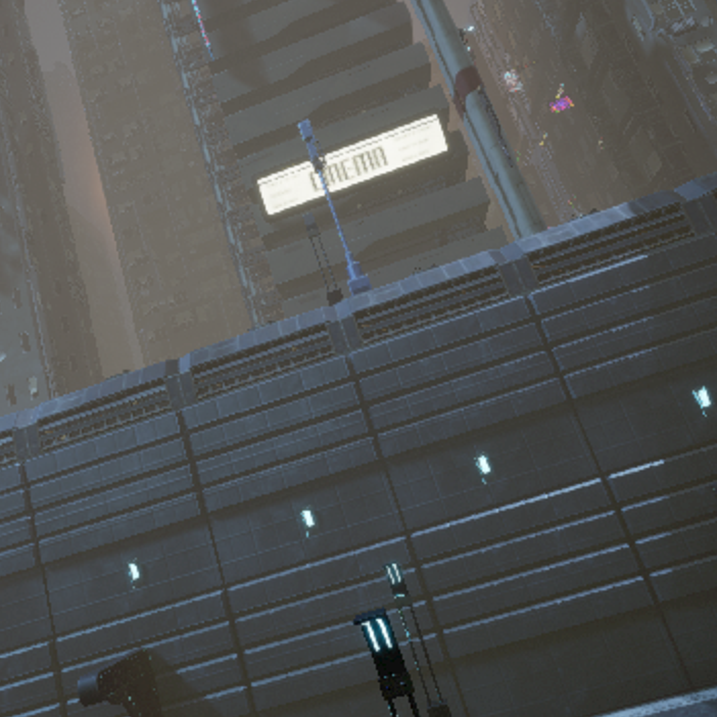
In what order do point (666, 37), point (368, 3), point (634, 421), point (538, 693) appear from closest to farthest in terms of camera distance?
point (538, 693)
point (634, 421)
point (666, 37)
point (368, 3)

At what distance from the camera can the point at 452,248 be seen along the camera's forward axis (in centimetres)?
3449

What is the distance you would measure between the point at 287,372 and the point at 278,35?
2576cm

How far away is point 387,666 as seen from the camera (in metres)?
8.20

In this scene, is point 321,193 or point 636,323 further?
point 321,193

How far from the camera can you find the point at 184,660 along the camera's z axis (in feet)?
65.4

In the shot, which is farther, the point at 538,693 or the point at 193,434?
the point at 193,434

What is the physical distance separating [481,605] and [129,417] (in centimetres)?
1295

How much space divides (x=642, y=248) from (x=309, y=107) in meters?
21.8

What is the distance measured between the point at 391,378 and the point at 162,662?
11461 mm

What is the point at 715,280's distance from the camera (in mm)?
21385

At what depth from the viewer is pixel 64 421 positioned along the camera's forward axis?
22345 millimetres

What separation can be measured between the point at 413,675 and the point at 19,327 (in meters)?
31.3

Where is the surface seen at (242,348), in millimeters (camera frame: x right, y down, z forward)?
(-4182, -373, 22597)

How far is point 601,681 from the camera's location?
19.4 meters

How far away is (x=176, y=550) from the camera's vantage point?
2088 cm

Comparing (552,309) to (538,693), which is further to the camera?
(552,309)

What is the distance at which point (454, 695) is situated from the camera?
19.5 meters

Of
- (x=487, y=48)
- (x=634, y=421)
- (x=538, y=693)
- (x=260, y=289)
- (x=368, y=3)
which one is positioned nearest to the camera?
(x=538, y=693)

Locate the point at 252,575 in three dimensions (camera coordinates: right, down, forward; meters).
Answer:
(-3.46, 6.85, 20.57)

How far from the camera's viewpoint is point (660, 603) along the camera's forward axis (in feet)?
64.7

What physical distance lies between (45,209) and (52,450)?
103 feet

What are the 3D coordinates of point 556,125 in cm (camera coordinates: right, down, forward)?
(1464, -1771, 5162)
